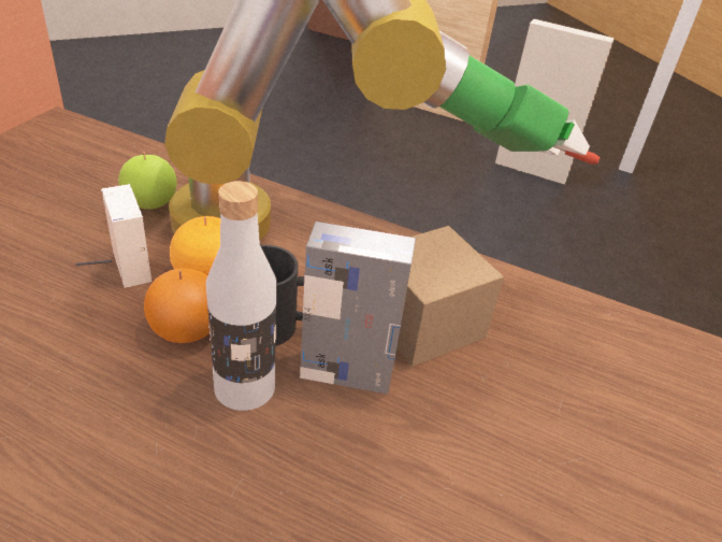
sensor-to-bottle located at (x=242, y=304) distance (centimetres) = 55.3
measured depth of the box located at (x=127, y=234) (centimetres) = 71.5
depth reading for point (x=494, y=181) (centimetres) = 259.4
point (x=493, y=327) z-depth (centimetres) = 76.2
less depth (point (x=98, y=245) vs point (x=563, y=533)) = point (x=563, y=533)
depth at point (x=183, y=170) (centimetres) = 75.5
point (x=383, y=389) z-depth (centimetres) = 66.8
